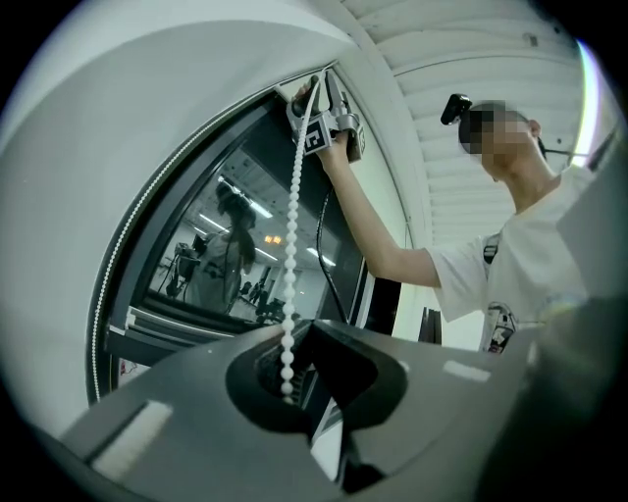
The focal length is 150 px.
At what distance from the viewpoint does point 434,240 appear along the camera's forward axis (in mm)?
2069

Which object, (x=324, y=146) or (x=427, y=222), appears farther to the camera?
(x=427, y=222)

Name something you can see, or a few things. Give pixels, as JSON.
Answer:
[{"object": "bead chain", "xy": [291, 256]}]

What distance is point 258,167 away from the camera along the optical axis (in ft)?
1.158

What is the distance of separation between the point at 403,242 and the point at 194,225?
1.644 m

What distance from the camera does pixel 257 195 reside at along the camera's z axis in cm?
35.7

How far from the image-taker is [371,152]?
0.878 m

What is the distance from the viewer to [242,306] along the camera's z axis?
12.59 inches

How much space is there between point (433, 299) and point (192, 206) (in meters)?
3.482

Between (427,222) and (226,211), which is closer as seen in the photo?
(226,211)

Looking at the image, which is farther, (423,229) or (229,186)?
(423,229)

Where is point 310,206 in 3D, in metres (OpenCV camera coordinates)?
(-0.008, -0.140, 0.480)

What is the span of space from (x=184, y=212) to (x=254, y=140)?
260mm

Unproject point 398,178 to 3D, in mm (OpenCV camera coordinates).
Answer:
(837, -678, 1245)

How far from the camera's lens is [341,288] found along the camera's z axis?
606mm

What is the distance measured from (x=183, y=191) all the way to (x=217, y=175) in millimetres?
93

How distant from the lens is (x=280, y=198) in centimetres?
40.2

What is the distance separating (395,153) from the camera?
1.062 m
